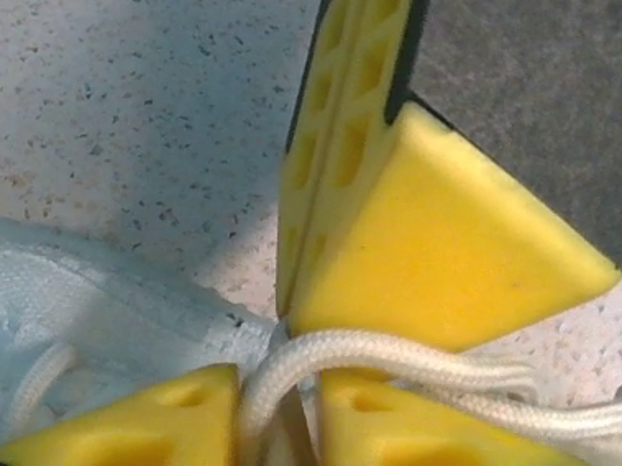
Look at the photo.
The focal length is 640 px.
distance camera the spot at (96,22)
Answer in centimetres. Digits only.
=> 22.6
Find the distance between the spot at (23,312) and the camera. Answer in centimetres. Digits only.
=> 13.3
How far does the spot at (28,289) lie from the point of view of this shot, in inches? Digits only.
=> 5.4
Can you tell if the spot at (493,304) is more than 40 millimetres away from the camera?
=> yes
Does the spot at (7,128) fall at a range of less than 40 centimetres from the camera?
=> yes
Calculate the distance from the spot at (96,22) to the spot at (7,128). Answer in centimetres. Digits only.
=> 5.9
